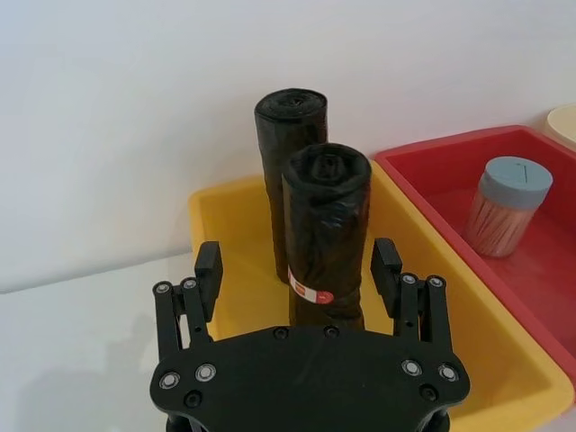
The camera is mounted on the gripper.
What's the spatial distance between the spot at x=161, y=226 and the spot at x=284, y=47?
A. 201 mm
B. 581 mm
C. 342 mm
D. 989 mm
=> A.
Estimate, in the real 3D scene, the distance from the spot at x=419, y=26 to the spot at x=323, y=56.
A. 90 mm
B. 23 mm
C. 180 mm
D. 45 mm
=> A.
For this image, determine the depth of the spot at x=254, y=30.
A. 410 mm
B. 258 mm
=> B.
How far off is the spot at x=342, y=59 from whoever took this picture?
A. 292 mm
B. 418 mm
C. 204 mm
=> A.
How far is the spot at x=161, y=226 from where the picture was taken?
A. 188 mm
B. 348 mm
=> B.
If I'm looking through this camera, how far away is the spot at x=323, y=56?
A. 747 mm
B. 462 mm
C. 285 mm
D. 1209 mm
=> C.
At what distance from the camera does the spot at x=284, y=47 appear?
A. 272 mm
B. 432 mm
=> A.
